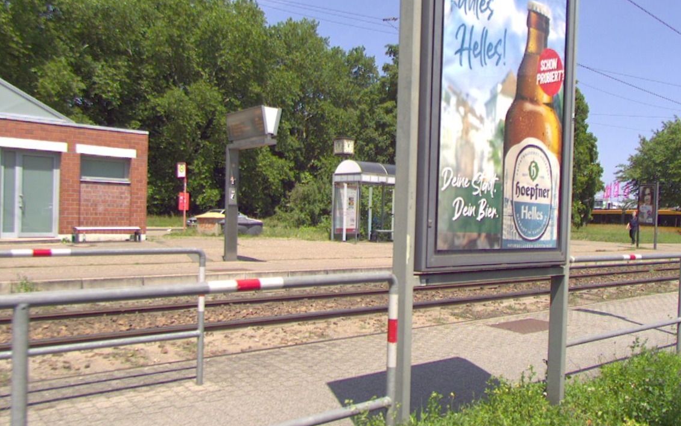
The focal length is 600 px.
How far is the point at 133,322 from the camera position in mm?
7428

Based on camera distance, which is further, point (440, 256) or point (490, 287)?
point (490, 287)

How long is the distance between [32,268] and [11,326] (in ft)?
14.1

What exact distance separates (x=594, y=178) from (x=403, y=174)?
219 ft

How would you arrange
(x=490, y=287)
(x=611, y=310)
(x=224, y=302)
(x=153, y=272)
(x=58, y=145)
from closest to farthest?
(x=611, y=310)
(x=224, y=302)
(x=153, y=272)
(x=490, y=287)
(x=58, y=145)

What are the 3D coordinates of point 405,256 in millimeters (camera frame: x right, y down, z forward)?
(309, 199, 2807)

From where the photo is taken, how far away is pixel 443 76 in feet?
9.33

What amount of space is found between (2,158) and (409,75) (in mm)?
16570

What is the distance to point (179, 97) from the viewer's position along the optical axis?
4858cm

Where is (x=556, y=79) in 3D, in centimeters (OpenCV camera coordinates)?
(129, -76, 356)

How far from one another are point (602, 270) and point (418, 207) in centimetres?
1691

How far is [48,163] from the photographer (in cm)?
1720

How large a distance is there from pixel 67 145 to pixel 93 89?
3170 centimetres

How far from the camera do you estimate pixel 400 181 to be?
2.85 meters

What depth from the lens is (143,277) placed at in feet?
33.6

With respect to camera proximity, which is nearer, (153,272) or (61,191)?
(153,272)

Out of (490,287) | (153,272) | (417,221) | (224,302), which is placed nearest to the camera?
(417,221)

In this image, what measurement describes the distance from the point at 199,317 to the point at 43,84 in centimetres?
3594

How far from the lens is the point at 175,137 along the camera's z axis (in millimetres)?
48848

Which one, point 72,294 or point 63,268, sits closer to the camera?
point 72,294

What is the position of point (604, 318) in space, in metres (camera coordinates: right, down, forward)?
(3.20, 1.23, 7.18)

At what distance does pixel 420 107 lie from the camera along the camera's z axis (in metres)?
2.87

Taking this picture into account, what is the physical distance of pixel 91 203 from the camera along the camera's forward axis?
17.8 meters
